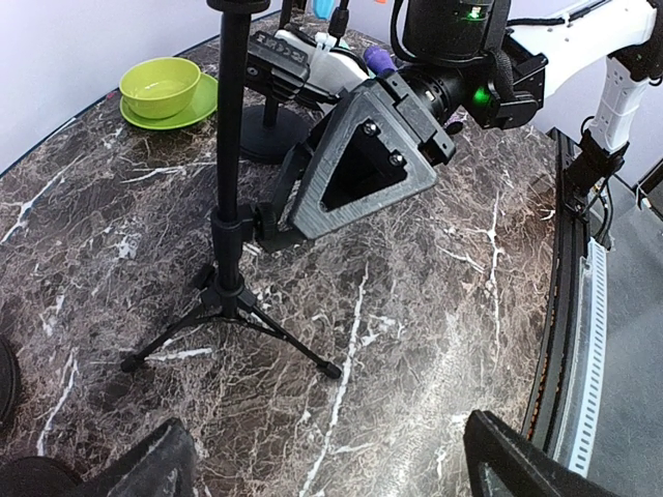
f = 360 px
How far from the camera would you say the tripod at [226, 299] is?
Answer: 25 centimeters
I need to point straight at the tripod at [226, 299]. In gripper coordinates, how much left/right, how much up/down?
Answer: 7 centimeters left; 5 centimeters down
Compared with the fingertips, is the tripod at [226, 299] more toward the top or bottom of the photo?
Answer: top
